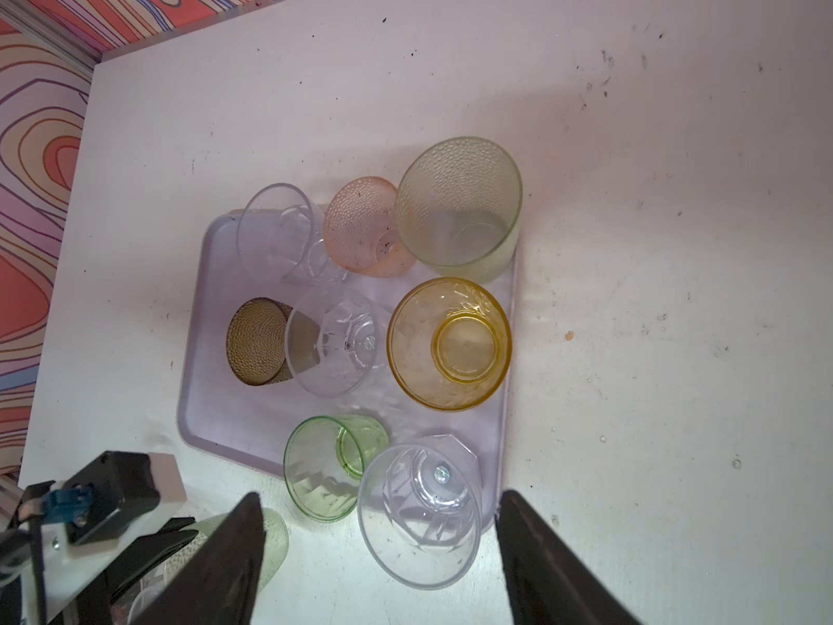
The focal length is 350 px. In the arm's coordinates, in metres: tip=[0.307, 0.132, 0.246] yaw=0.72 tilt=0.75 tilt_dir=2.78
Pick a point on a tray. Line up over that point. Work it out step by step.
Tray: pixel (237, 420)
Spot straight below the gripper: (478, 417)
Gap right in the image ~ -0.272 m
Gap up in the image ~ -0.011 m
Image right, in the arm's axes = (cos(yaw), sin(yaw)) = (cos(0.72), sin(0.72)) = (0.752, 0.659)
Image up, in the arm's axes = (-sin(yaw), cos(yaw)) = (-0.659, 0.752)
Move = gap right * image right + gap up * image up = -0.272 * (0.752, 0.659) + (-0.011) * (-0.659, 0.752) = (-0.197, -0.188) m
New position = tip + move = (0.307, 0.132) + (-0.197, -0.188) = (0.110, -0.056) m
Distance to move = sqrt((-0.197)**2 + (-0.188)**2) = 0.272 m
Lined up to begin with (within 0.02 m)? 0.272 >= 0.02, so no
